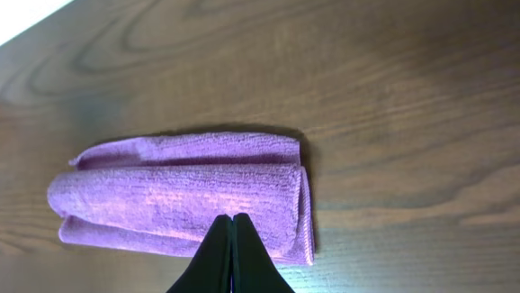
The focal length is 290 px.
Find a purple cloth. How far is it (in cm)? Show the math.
Position in the image: (145, 194)
Opposite edges: (178, 255), (186, 135)
Size in the image = sqrt((186 - 178)^2 + (255 - 135)^2) = 120 px
True size ≈ 11.7 cm
Depth = focal length * true size / size in the image = 290 * 11.7 / 120 = 28.3 cm
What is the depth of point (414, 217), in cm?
21.0
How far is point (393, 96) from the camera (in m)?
0.22
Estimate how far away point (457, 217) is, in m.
0.20
